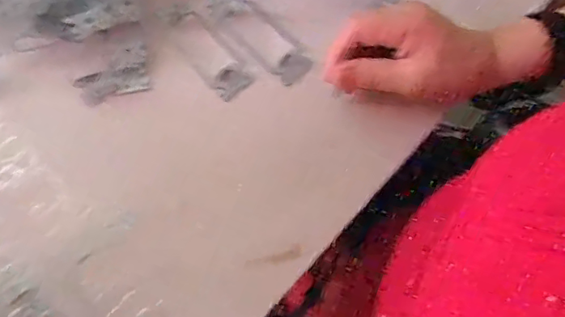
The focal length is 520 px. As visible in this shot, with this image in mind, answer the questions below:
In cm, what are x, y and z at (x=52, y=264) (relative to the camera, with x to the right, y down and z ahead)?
(-16.8, 7.7, 37.0)

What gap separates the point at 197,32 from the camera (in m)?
0.452

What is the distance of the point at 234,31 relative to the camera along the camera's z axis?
46.0 centimetres

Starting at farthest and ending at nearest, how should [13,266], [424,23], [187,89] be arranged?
[187,89]
[424,23]
[13,266]

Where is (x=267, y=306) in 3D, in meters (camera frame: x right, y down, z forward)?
(-0.012, 0.115, 0.412)

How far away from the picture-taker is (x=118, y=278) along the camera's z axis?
38.4cm

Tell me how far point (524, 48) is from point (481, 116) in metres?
0.061

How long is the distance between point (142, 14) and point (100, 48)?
47mm

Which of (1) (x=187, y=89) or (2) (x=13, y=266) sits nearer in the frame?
(2) (x=13, y=266)

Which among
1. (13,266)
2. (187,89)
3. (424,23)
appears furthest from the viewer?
(187,89)

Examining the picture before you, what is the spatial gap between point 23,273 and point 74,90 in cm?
15.4

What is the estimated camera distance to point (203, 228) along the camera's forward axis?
422 millimetres

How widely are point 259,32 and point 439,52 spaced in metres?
0.154

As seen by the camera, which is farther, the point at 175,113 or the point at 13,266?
the point at 175,113

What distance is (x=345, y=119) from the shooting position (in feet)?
1.500

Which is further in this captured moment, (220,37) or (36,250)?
(220,37)

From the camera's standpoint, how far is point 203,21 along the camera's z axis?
457 millimetres

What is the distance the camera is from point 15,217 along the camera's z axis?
37.0cm

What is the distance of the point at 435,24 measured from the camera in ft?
1.326

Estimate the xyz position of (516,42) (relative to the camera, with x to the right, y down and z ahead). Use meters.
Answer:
(0.175, -0.088, 0.403)

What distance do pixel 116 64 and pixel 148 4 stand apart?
0.059 meters

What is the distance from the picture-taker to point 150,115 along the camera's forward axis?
1.444 feet

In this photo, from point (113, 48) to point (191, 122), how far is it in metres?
0.093
